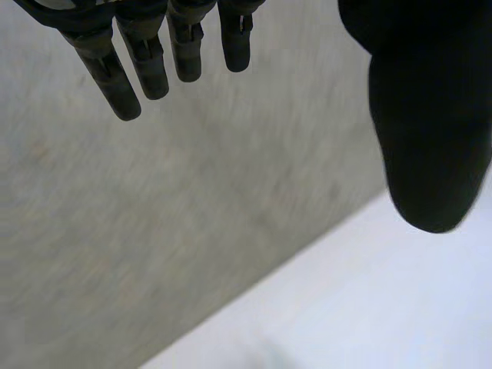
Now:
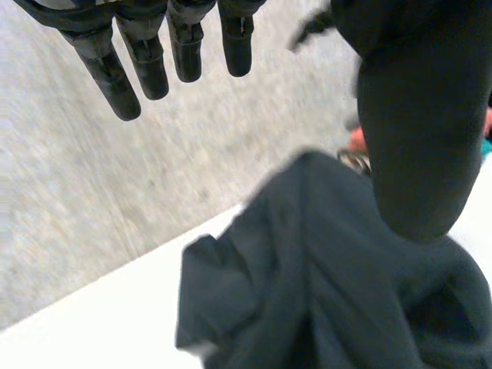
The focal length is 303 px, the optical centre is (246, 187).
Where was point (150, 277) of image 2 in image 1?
[298, 293]
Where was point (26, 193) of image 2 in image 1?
[158, 210]
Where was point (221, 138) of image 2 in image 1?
[343, 125]
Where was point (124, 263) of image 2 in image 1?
[258, 278]
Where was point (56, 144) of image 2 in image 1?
[179, 156]
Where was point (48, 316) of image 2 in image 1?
[194, 340]
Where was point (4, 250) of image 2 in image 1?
[146, 272]
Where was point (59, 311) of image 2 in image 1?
[204, 335]
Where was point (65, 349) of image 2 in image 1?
out of view
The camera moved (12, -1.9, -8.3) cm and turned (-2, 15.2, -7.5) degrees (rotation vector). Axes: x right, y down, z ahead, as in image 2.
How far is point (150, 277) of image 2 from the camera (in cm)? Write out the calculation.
In image 1: (298, 293)
Lens distortion: small
Corrected for the turn = (298, 293) rotated by (2, -15.2, 7.5) degrees = (204, 281)
Shift in x = 204 - 150 = 54 px
Pixels from centre = 204 - 246 = -42 px
Depth = (focal length · move right - pixels from centre · move ahead) / shift = (303 · 12 - (-42) · (-8.3)) / 54 = (3636 - 348.6) / 54 = 3287.4 / 54 = 60.9 cm
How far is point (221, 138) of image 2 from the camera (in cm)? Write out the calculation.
In image 1: (343, 125)
Lens distortion: small
Corrected for the turn = (343, 125) rotated by (2, -15.2, 7.5) degrees = (268, 125)
Shift in x = 268 - 221 = 47 px
Pixels from centre = 268 - 246 = 22 px
Depth = (focal length · move right - pixels from centre · move ahead) / shift = (303 · 12 - 22 · (-8.3)) / 47 = (3636 - (-182.6)) / 47 = 3818.6 / 47 = 81.2 cm
